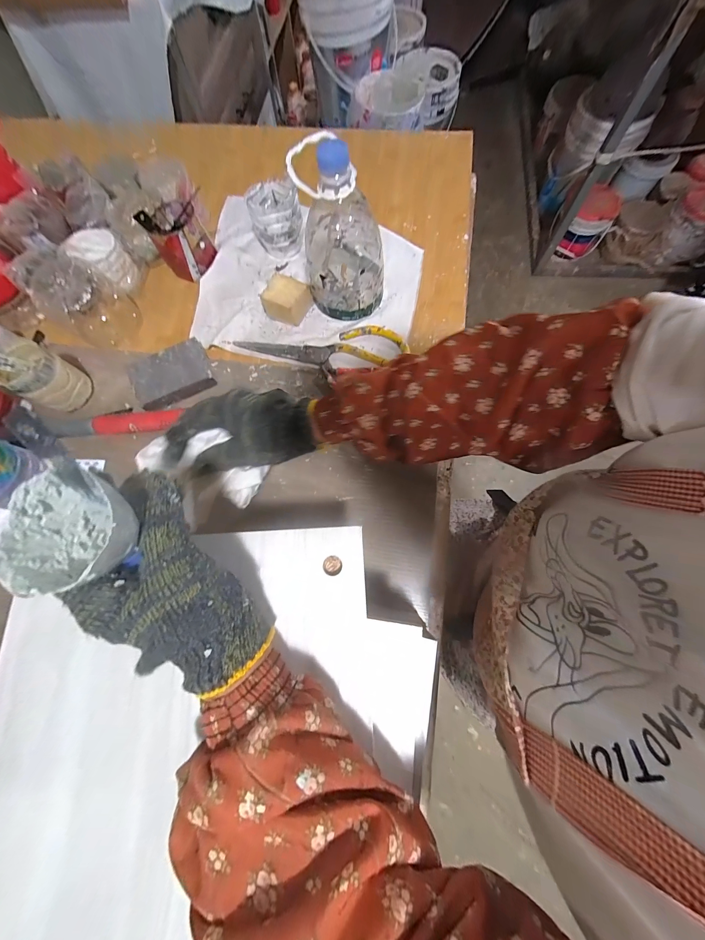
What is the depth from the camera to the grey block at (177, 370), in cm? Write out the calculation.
Edges: (133, 388), (211, 363)
Actual size across the view ≈ 11.0 cm
Size in the image = √((211 - 133)² + (388 - 363)²) = 82 px
Focal length ≈ 300 px
Distance = focal length × actual size / size in the image = 300 × 11.0 / 82 = 40.2 cm
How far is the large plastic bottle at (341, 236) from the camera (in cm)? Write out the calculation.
Edges: (320, 129), (357, 321)
Actual size across the view ≈ 23.7 cm
Size in the image = √((357 - 320)² + (321 - 129)²) = 196 px
Distance = focal length × actual size / size in the image = 300 × 23.7 / 196 = 36.3 cm
